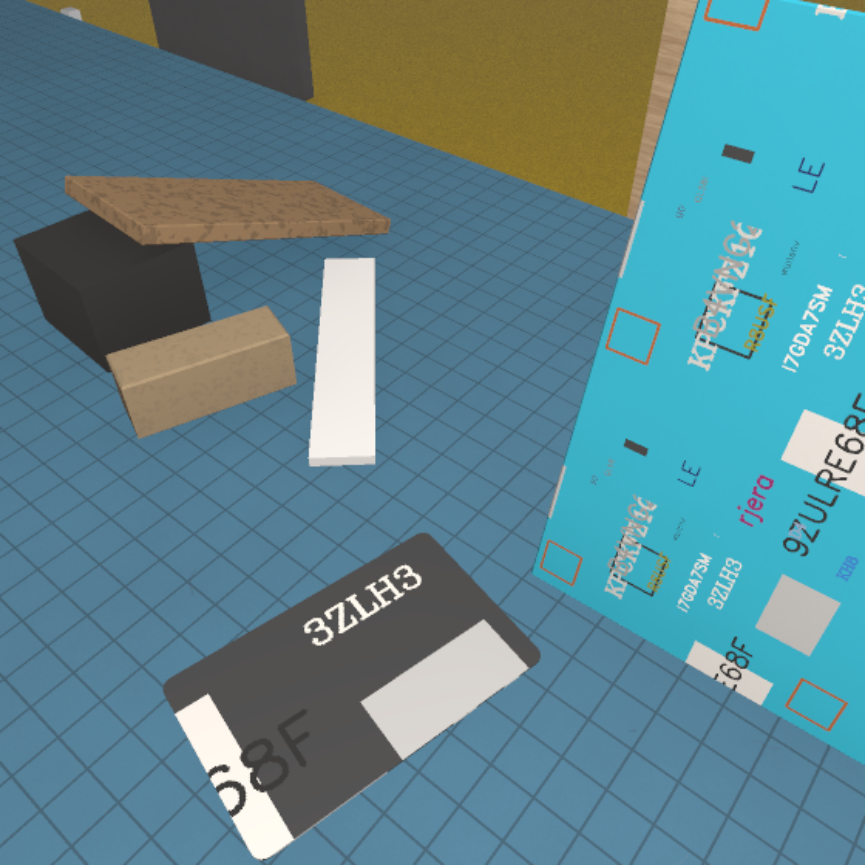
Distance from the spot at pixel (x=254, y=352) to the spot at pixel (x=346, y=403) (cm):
4
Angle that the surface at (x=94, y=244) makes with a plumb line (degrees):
90
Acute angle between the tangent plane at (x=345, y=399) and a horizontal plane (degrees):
0
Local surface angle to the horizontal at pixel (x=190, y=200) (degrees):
21
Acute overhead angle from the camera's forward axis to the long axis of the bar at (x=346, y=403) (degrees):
3
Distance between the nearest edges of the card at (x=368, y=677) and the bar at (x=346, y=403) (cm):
3
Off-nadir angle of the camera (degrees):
46
